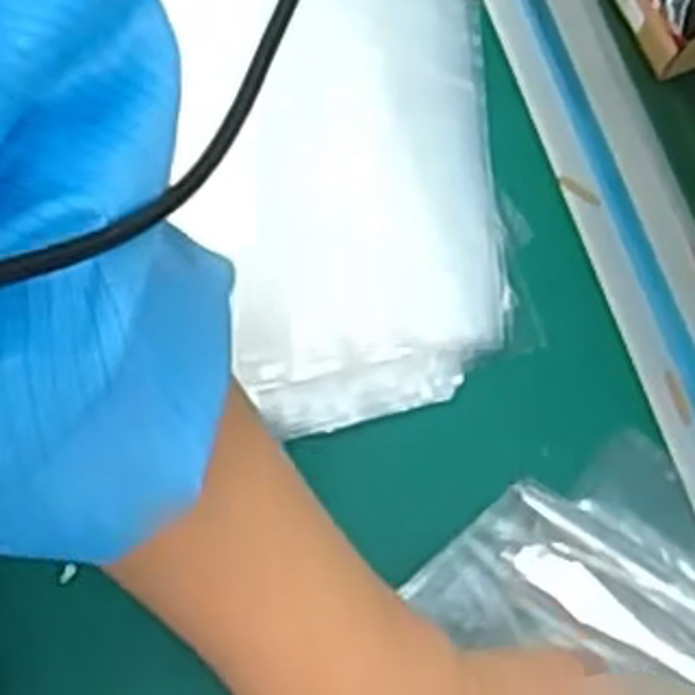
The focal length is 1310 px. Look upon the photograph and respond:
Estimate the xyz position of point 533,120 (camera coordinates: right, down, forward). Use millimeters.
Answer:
(76, -93, 527)

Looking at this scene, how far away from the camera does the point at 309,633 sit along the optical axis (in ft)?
1.141

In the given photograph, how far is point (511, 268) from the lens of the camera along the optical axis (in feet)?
1.670

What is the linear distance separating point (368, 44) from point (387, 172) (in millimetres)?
56

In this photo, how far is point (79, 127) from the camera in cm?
30.0

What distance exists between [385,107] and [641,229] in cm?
11.6

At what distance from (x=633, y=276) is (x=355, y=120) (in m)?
0.127

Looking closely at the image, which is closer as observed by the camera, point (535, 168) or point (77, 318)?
point (77, 318)

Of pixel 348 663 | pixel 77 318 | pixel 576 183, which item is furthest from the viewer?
pixel 576 183

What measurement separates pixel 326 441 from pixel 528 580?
0.088m

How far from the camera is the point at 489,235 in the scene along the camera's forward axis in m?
0.511

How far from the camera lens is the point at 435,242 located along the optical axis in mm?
507

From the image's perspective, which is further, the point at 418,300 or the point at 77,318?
the point at 418,300

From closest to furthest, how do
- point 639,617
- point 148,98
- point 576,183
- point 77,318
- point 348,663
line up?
point 77,318, point 148,98, point 348,663, point 639,617, point 576,183

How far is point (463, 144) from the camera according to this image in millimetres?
518

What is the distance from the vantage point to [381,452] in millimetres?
493

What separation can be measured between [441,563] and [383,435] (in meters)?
0.051

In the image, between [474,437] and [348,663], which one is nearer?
[348,663]

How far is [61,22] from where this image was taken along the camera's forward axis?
0.281 m

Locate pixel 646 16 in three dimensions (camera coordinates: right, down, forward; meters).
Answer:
(0.123, -0.136, 0.524)

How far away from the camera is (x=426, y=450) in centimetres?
49.4

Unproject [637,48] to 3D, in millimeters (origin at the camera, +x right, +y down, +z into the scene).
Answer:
(122, -125, 536)

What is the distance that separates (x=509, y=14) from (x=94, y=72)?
266 millimetres
